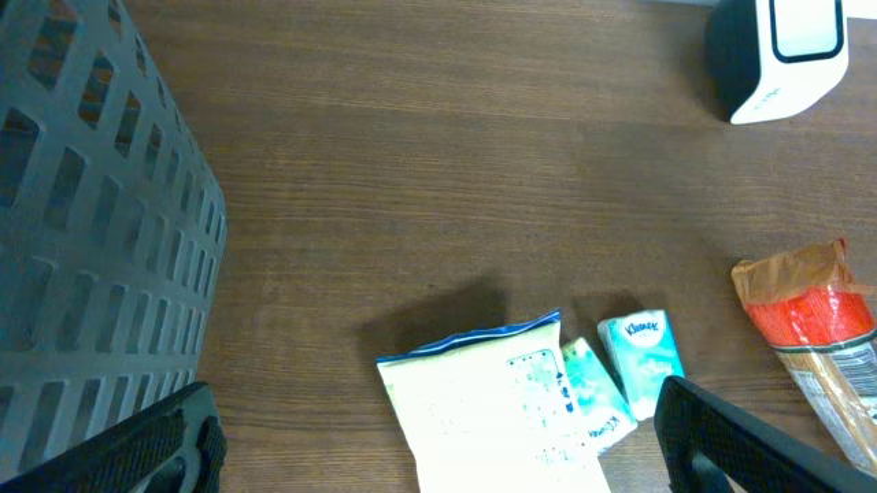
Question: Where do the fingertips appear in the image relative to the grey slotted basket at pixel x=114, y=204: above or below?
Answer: In the image, the fingertips are below the grey slotted basket at pixel x=114, y=204.

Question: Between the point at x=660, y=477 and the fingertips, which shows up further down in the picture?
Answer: In the picture, the point at x=660, y=477 appears further down.

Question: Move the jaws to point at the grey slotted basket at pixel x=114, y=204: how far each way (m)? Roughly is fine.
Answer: Move 0.14 meters to the left and 0.01 meters up to align with the grey slotted basket at pixel x=114, y=204.

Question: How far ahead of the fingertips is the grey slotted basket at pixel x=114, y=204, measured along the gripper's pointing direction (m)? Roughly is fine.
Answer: Estimated 0.10 meters.

